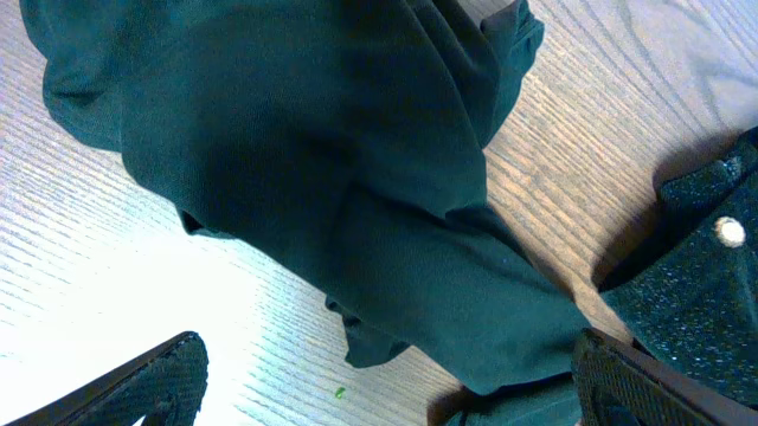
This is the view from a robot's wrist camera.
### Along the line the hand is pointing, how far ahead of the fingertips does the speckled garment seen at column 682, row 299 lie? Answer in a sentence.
The gripper's remaining advance to be level with the speckled garment seen at column 682, row 299 is 7.1 inches.

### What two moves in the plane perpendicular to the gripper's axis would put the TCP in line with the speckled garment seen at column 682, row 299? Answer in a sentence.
The gripper should go 9.7 inches to the right and 5.1 inches down.

